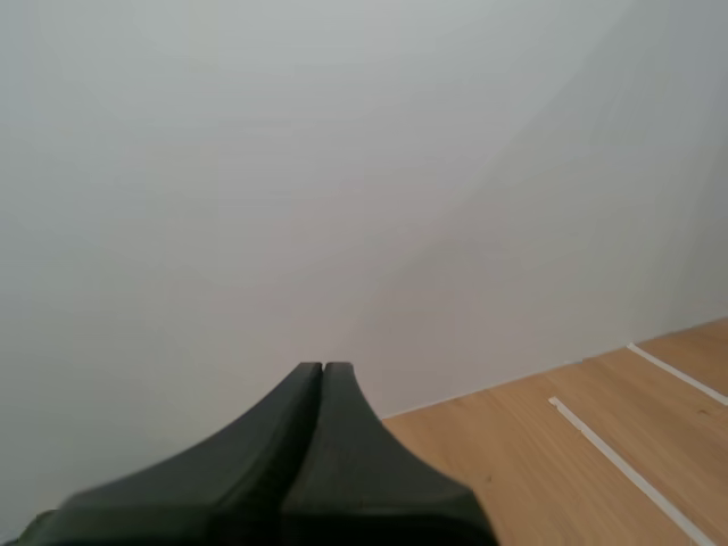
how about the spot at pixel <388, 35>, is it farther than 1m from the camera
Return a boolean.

false

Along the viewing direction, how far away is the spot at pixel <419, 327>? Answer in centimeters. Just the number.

56.5

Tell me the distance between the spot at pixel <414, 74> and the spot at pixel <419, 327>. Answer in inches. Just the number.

11.7

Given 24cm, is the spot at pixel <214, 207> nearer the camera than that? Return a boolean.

false

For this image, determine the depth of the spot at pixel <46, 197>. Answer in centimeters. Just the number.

43.1

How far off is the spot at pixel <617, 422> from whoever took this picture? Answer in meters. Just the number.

0.504

